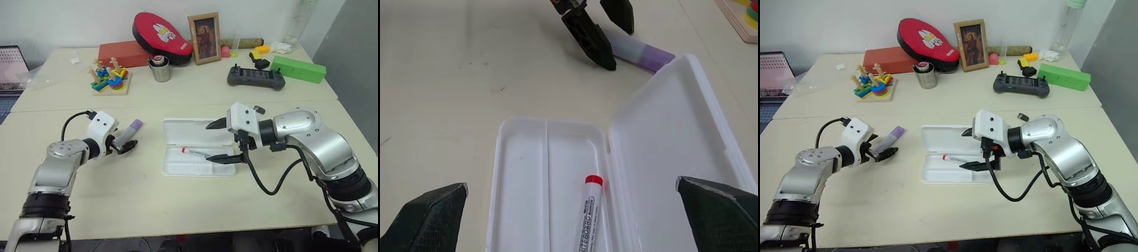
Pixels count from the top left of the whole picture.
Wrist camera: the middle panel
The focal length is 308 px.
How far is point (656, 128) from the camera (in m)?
0.21
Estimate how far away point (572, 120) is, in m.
0.27
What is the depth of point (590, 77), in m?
0.31
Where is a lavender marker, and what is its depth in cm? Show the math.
Location: (641, 50)
Edge pixels: (630, 63), (640, 41)
Apparent span = sqrt((640 - 630)**2 + (63 - 41)**2) = 24 px
Physical span ~ 2.6 cm
Distance from the camera = focal length * physical span / apparent span = 308 * 2.6 / 24 = 33.4 cm
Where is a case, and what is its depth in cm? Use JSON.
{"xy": [525, 229], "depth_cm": 21.2}
